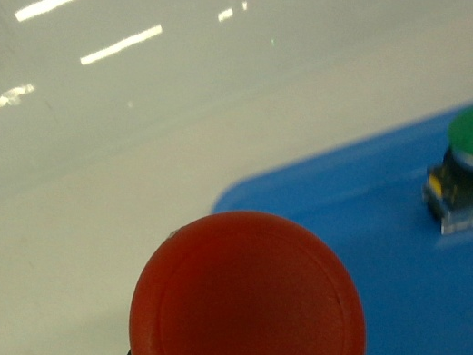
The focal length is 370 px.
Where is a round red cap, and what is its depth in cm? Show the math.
Position in the image: (246, 327)
Edge pixels: (130, 323), (364, 323)
Span in the image = 364 - 130 = 234 px
Real span ≈ 3.9 cm
Depth = focal length × real span / span in the image = 370 × 3.9 / 234 = 6.2 cm
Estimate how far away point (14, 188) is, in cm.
40.2
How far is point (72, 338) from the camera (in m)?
0.274
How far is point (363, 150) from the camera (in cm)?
24.1
